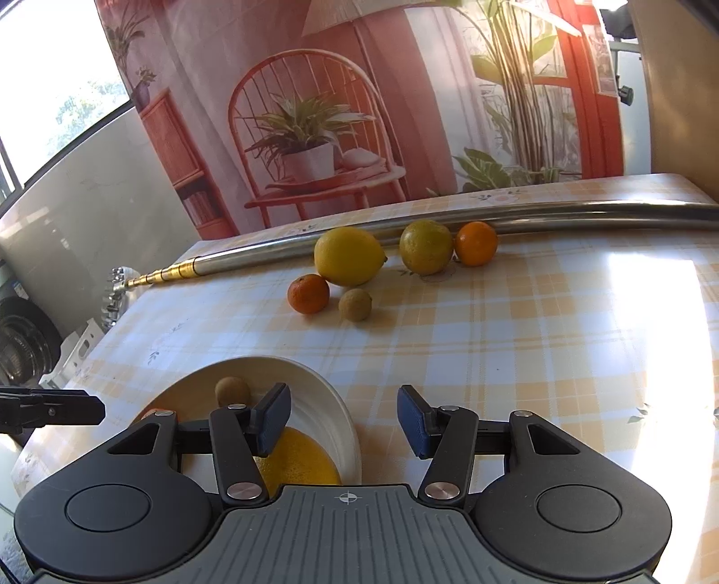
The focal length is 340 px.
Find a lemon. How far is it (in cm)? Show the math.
Location: (348, 254)
Opposite edges: (321, 236), (373, 276)
Size in the image = sqrt((373 - 321)^2 + (276 - 236)^2) = 66 px
Real size ≈ 6.0 cm
Distance = focal length * real size / size in the image = 340 * 6.0 / 66 = 30.9 cm
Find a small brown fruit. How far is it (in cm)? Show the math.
Location: (355, 303)
Opposite edges: (355, 288), (355, 322)
Size in the image = 322 - 288 = 34 px
Real size ≈ 2.6 cm
Distance = focal length * real size / size in the image = 340 * 2.6 / 34 = 26.0 cm
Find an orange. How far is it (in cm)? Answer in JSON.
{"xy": [475, 244], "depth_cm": 26.2}
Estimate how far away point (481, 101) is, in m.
0.531
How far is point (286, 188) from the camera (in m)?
0.852
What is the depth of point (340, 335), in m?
0.268
